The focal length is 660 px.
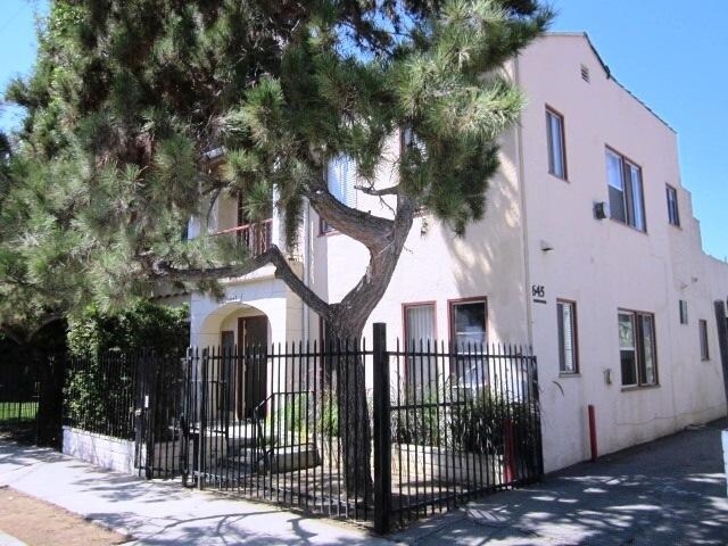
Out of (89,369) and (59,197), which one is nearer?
(59,197)

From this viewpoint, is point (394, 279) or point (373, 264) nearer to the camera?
point (373, 264)

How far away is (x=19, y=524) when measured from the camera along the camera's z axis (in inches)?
300

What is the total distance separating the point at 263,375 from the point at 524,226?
19.0 feet

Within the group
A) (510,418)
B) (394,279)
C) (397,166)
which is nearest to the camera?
(397,166)

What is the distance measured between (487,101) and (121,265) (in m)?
3.97

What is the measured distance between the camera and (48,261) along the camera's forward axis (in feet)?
21.0

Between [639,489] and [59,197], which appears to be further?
[639,489]

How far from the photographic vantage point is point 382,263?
8047 mm

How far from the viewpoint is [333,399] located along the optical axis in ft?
32.3

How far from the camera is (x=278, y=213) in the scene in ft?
24.5

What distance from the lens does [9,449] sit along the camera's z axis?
13.0 meters

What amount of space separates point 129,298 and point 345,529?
11.0 feet

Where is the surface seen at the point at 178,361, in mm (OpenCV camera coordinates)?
(-2773, 1315, 9898)

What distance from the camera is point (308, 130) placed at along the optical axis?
20.8ft

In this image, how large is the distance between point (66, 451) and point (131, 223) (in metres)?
7.35

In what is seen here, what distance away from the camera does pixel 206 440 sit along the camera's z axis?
959cm

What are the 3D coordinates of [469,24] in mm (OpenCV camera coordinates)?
(991, -2342, 6254)

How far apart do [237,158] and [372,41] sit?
3.32 metres

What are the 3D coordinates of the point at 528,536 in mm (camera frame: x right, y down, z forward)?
(1678, 2689, 6777)

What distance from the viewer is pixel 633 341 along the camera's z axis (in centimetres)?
1323

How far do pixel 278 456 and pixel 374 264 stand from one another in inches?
113

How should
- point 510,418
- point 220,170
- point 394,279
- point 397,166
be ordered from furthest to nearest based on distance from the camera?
1. point 394,279
2. point 510,418
3. point 220,170
4. point 397,166
